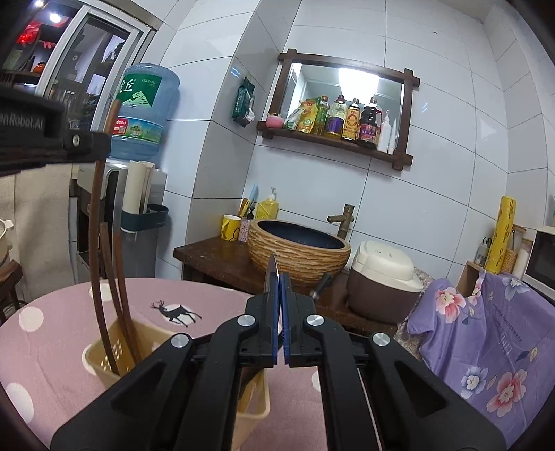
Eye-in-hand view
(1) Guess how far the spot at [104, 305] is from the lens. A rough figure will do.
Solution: Close to 30 centimetres.
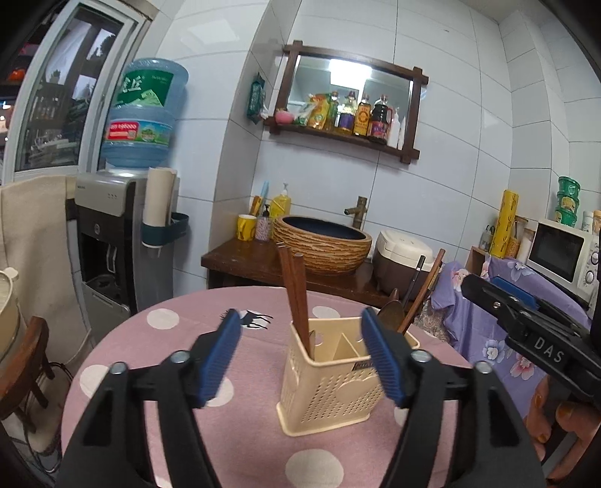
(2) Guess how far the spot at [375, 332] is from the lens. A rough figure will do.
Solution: Close to 10 centimetres.
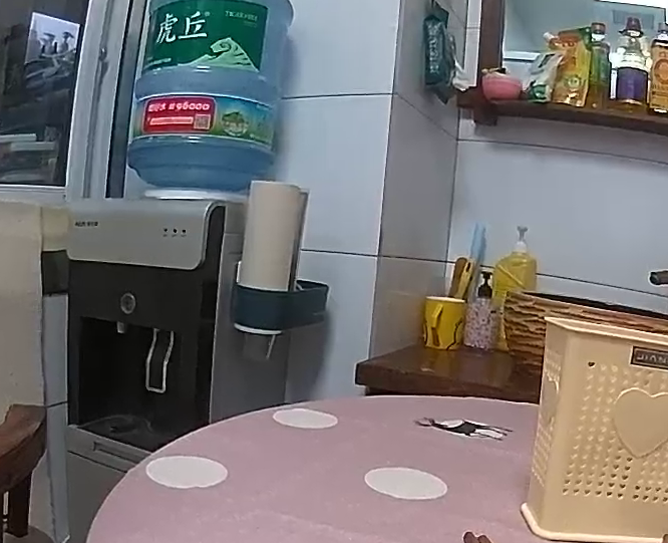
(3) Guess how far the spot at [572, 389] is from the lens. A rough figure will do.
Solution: Close to 39 centimetres.
